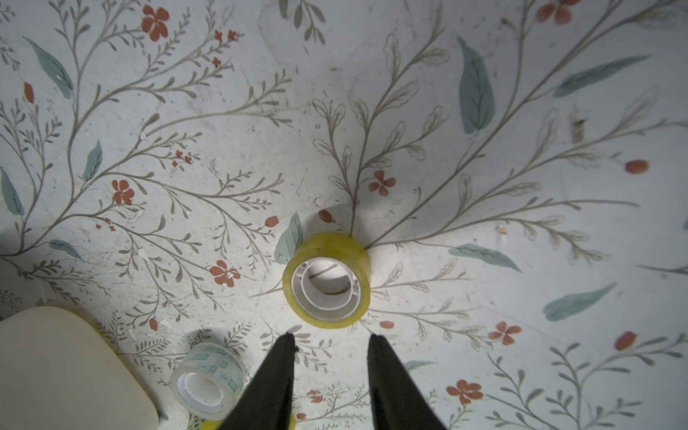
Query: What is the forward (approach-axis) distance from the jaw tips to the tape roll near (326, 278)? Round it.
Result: 5 centimeters
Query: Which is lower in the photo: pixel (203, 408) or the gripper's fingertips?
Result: pixel (203, 408)
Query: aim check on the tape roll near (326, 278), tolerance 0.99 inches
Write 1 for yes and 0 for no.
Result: 1
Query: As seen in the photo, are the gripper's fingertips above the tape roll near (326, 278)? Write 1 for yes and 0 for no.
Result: 0
